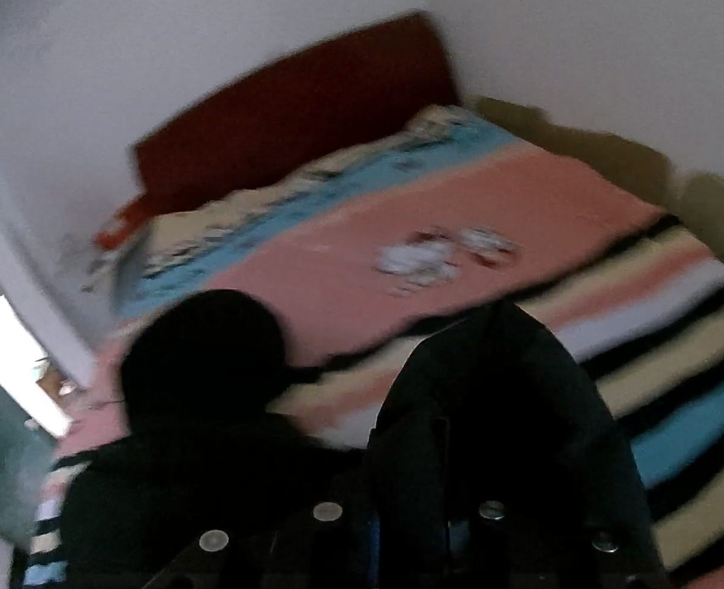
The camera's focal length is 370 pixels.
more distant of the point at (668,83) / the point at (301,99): point at (301,99)
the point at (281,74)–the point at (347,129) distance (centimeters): 39.1
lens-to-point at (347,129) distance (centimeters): 145.5
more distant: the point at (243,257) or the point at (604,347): point at (243,257)
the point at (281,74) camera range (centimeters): 134.9
